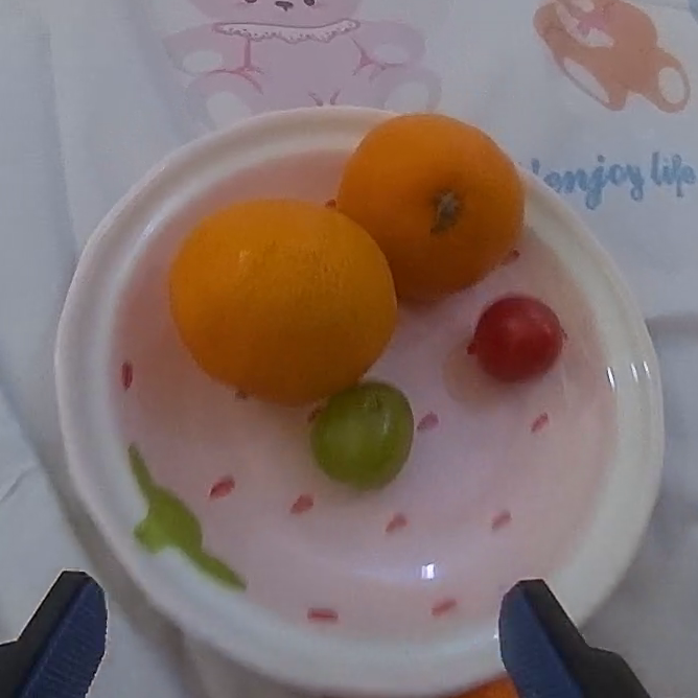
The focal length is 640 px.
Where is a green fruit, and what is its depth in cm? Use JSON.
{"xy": [361, 436], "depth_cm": 18.4}
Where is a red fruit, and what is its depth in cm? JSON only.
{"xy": [519, 340], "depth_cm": 20.1}
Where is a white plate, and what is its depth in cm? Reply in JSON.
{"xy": [611, 543], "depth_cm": 18.6}
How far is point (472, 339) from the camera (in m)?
0.22
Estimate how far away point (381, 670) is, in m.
0.16
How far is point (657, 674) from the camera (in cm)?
19.3
